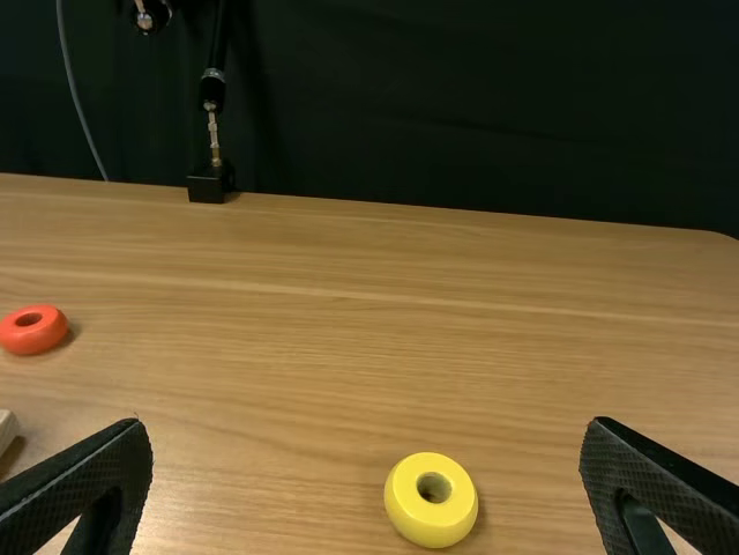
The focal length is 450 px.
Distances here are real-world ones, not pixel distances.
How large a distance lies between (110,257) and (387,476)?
359 mm

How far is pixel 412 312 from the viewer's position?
1.319 ft

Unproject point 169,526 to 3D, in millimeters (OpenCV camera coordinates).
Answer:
(-99, 127, 228)

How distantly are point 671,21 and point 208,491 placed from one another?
0.720 metres

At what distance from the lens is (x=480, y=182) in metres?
0.686

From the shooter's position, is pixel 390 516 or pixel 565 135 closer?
pixel 390 516

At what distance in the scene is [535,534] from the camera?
0.774 feet

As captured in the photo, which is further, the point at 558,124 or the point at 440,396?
the point at 558,124

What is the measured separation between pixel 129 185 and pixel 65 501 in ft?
2.066

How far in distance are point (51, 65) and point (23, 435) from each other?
2.075 feet

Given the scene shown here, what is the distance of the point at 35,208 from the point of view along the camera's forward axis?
538 millimetres

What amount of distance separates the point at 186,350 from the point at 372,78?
0.475 metres

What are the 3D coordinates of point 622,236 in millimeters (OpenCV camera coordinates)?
(336, -55, 573)

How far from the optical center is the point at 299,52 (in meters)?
0.632

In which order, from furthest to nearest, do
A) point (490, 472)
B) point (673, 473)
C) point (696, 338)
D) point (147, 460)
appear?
point (696, 338) > point (490, 472) > point (147, 460) > point (673, 473)

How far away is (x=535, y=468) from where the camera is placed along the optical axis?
0.270 meters

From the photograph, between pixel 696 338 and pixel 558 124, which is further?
pixel 558 124

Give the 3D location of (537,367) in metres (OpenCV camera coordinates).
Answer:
(0.137, 0.069, 0.350)

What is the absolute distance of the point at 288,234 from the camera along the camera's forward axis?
520 mm

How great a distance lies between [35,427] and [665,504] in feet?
1.074

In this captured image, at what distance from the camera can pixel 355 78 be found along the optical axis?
63.9cm

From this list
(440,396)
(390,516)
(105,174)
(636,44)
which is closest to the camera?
(390,516)

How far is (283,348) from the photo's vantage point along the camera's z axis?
1.152 ft
